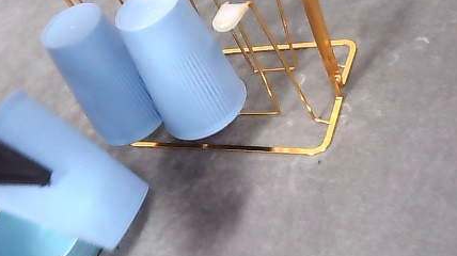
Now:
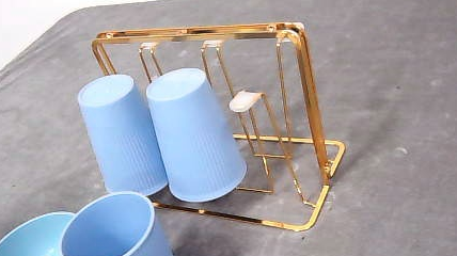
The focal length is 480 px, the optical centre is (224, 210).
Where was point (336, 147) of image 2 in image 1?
[346, 48]
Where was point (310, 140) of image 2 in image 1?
[314, 44]
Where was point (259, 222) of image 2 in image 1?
[269, 150]
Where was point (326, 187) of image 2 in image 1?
[339, 98]
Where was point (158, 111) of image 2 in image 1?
[133, 43]
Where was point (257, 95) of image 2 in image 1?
[244, 6]
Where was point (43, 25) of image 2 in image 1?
out of view
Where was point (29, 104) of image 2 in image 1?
[4, 46]
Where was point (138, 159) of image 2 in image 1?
[123, 100]
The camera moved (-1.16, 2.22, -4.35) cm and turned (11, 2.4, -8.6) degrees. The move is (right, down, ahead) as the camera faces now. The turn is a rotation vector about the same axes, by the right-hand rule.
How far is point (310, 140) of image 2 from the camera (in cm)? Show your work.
In image 1: (314, 44)
Lens distortion: small
With the camera's turn undone = (314, 44) rotated by (-11, -2.4, 8.6) degrees = (306, 155)
Shift in y = 155 - 140 = 15 px
Pixels from centre = 155 - 210 = -55 px
Depth = (focal length * move down - pixels from centre * move ahead) / shift = (480 * 2.22 - (-55) * (-4.35)) / 15 = (1065.6 - 239.25) / 15 = 826.35 / 15 = 55.1 cm
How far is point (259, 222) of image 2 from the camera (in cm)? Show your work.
In image 1: (269, 150)
Lens distortion: small
With the camera's turn undone = (269, 150) rotated by (-11, -2.4, 8.6) degrees = (250, 248)
Shift in y = 248 - 222 = 26 px
Pixels from centre = 248 - 210 = 38 px
Depth = (focal length * move down - pixels from centre * move ahead) / shift = (480 * 2.22 - 38 * (-4.35)) / 26 = (1065.6 - (-165.3)) / 26 = 1230.9 / 26 = 47.3 cm
